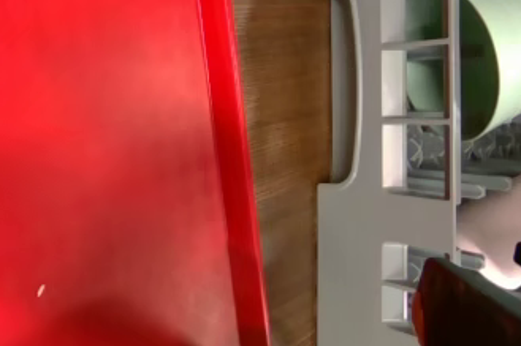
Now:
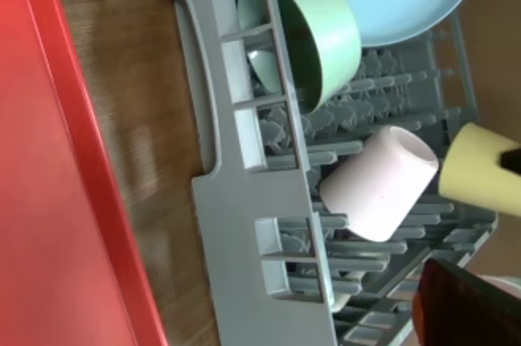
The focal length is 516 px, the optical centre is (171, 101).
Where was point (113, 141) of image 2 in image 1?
[251, 134]
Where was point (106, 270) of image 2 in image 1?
[224, 263]
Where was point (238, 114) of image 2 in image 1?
[386, 128]
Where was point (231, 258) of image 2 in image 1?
[348, 274]
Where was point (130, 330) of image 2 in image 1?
[236, 326]
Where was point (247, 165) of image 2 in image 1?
[386, 183]
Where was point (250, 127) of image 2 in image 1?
[398, 144]
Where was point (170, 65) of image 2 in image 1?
[316, 62]
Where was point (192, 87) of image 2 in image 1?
[335, 89]
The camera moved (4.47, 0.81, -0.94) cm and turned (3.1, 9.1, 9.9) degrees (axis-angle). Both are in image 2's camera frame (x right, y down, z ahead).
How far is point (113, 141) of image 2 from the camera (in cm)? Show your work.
In image 1: (251, 134)
Lens distortion: small
Without the rotation = (251, 134) rotated by (-3.1, -9.1, -9.9) degrees = (176, 154)
Shift in x = 176 − 113 = 63 px
Pixels from centre = 176 − 171 = 5 px
Depth = (focal length × move right − pixels from centre × move ahead) / shift = (516 × 4.47 − 5 × (-0.94)) / 63 = (2306.52 − (-4.7)) / 63 = 2311.22 / 63 = 36.7 cm
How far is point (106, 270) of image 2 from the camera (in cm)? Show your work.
In image 1: (224, 263)
Lens distortion: small
Without the rotation = (224, 263) rotated by (-3.1, -9.1, -9.9) degrees = (172, 288)
Shift in x = 172 − 106 = 66 px
Pixels from centre = 172 − 171 = 1 px
Depth = (focal length × move right − pixels from centre × move ahead) / shift = (516 × 4.47 − 1 × (-0.94)) / 66 = (2306.52 − (-0.94)) / 66 = 2307.46 / 66 = 35.0 cm
